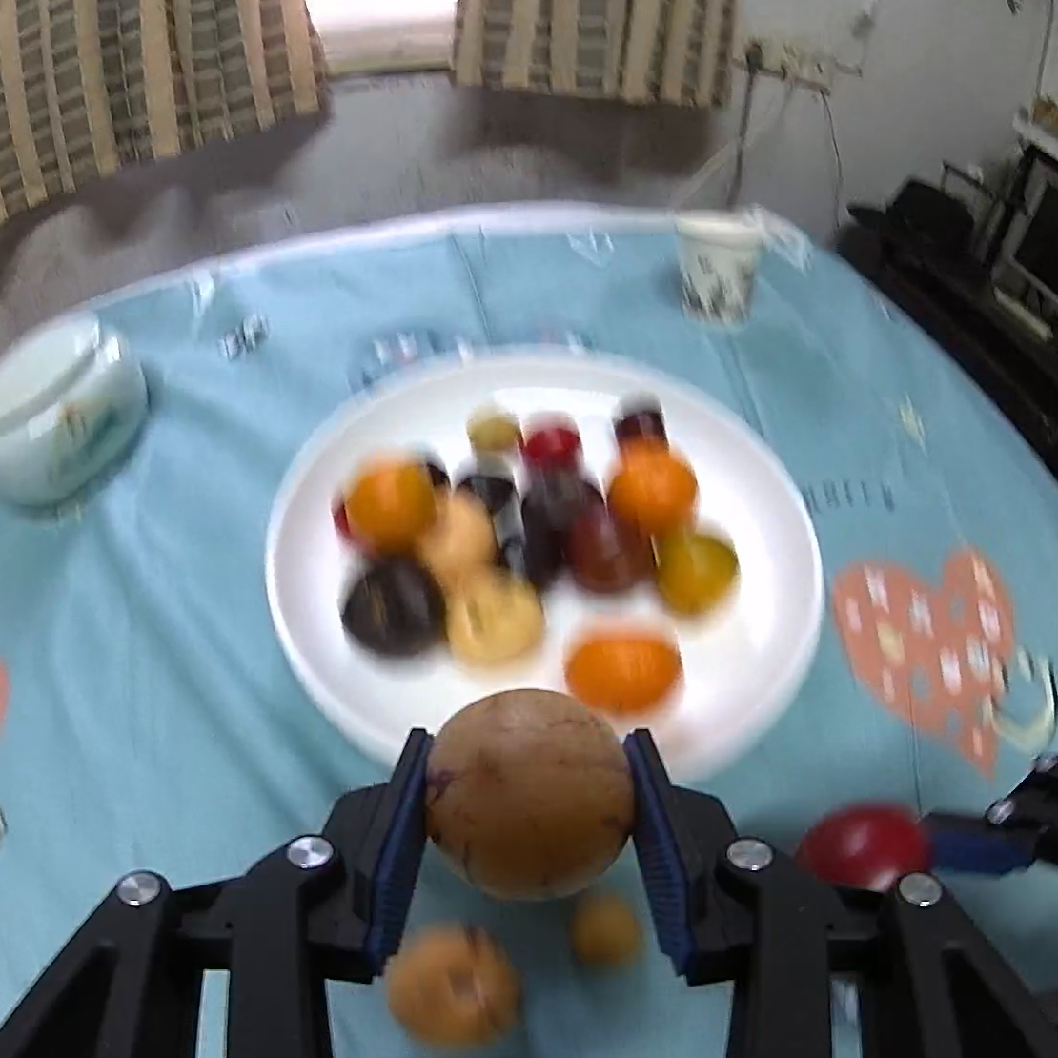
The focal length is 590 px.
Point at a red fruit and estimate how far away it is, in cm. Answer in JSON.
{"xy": [864, 842], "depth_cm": 12.4}
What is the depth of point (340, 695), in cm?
20.9
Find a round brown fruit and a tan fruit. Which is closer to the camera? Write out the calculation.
Round brown fruit: pixel (532, 800), depth ≈ 9.4 cm
Tan fruit: pixel (452, 986), depth ≈ 15.2 cm
Compare the depths: 9.4 < 15.2
Answer: round brown fruit
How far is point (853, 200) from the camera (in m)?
0.952
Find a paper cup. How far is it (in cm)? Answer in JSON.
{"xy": [712, 266], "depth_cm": 36.9}
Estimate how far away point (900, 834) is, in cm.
12.3
